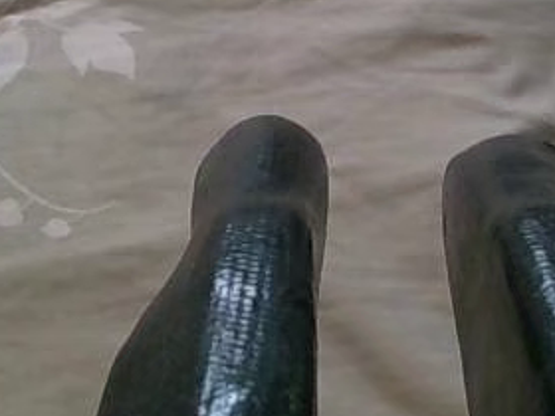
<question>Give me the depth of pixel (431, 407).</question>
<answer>Around 25.6 cm.</answer>
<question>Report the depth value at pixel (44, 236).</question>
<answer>Around 30.1 cm.</answer>
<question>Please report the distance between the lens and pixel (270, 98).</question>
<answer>Around 32.1 cm.</answer>
